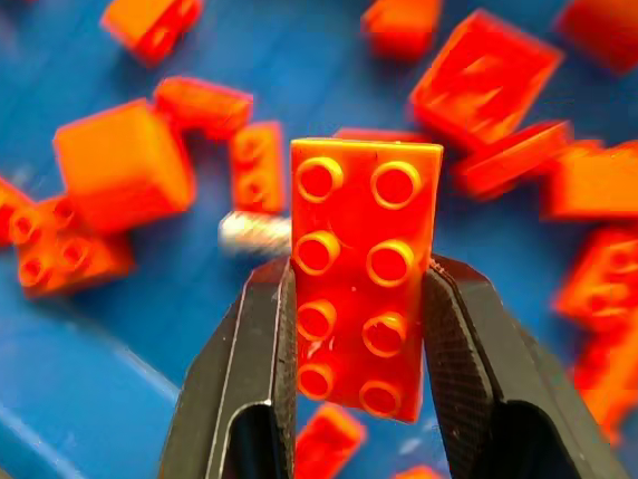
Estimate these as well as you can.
distance from camera to the orange eight-stud brick at column 364, row 274? No need to be exact. Don't use digits.
four inches

The surface at column 562, row 303 is how far from the camera? No need to be exact. Don't use digits.
six inches

How far away does the surface at column 411, row 44 sit from the point where this was shot? No need to be exact. Don't use digits.
six inches

Is the surface at column 255, row 227 at a shallower depth than the surface at column 415, row 332? Reply YES or NO.
NO

If I'm looking through this camera, how far away is the surface at column 274, row 188? No need to be exact. Don't use digits.
six inches

Looking at this photo, is the surface at column 486, row 88 farther from the camera than the surface at column 168, row 40? Reply YES or NO.
NO

